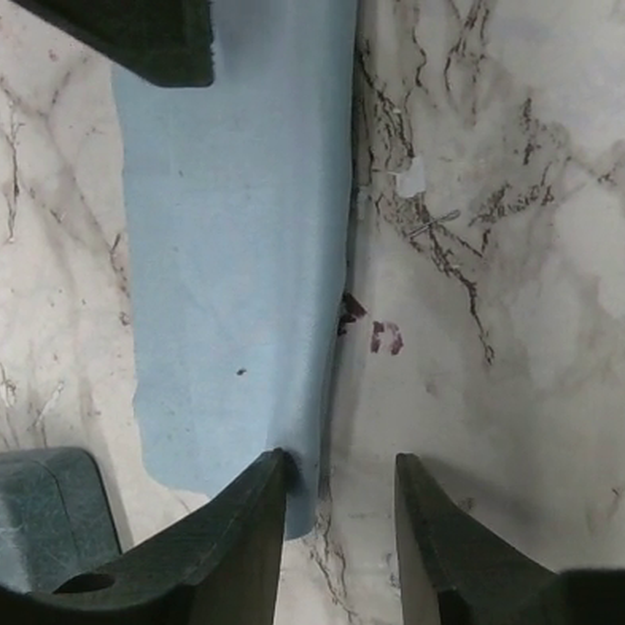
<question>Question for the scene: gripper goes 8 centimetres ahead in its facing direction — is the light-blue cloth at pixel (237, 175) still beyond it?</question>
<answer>No.</answer>
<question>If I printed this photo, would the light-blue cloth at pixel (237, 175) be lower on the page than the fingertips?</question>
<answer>No.</answer>
